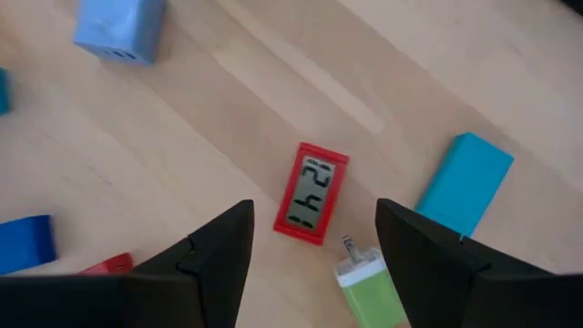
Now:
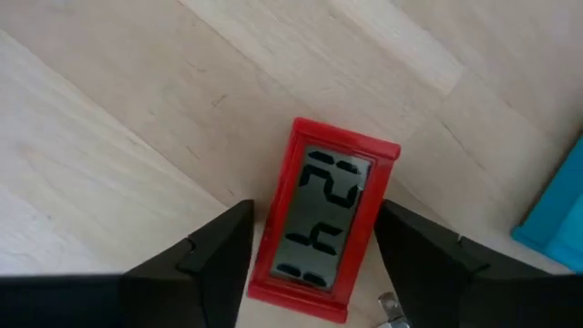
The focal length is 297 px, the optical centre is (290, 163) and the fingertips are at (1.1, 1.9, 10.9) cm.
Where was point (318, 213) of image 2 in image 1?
[310, 189]
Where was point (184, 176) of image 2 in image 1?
[239, 170]
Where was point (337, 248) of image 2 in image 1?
[319, 208]
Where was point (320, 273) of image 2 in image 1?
[310, 221]
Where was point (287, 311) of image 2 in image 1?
[293, 238]
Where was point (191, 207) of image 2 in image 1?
[241, 186]
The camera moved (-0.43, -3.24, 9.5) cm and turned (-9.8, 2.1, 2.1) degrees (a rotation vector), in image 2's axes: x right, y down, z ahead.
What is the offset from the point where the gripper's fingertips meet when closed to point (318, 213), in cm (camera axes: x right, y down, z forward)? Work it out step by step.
Same point in image 1: (310, 189)
Lens distortion: small
With the camera's turn undone = (310, 189) rotated by (9.8, -2.1, -2.1) degrees = (299, 138)
Disparity in y = 138 - 213 = -75 px
Pixels from centre = 138 - 163 = -25 px
Depth = (focal length · move down - pixels from centre · move ahead) / disparity = (297 · (-3.24) - (-25) · 9.5) / (-75) = (-962.28 - (-237.5)) / (-75) = -724.78 / (-75) = 9.7 cm
Right of the camera = (x - centre x) · depth / focal length = (318 - 290) · 9.7 / 297 = 0.9 cm
Down from the camera = (y - centre y) · depth / focal length = (213 - 163) · 9.7 / 297 = 1.6 cm
From the fingertips = (right, down, depth) - fingertips = (0.9, 1.6, 9.7) - (1.1, 1.9, 10.9) = (-0.2, -0.3, -1.2) cm
If I closed now, would that point be between the fingertips? yes
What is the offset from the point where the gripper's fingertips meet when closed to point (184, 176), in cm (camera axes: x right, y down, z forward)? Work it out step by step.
Same point in image 1: (239, 170)
Lens distortion: small
With the camera's turn undone = (239, 170) rotated by (9.8, -2.1, -2.1) degrees = (226, 121)
Disparity in y = 121 - 176 = -55 px
Pixels from centre = 121 - 163 = -42 px
Depth = (focal length · move down - pixels from centre · move ahead) / disparity = (297 · (-3.24) - (-42) · 9.5) / (-55) = (-962.28 - (-399)) / (-55) = -563.28 / (-55) = 10.2 cm
Right of the camera = (x - centre x) · depth / focal length = (184 - 290) · 10.2 / 297 = -3.6 cm
Down from the camera = (y - centre y) · depth / focal length = (176 - 163) · 10.2 / 297 = 0.4 cm
From the fingertips = (right, down, depth) - fingertips = (-3.6, 0.4, 10.2) - (1.1, 1.9, 10.9) = (-4.7, -1.5, -0.7) cm
If I closed now, would that point be between the fingertips? maybe
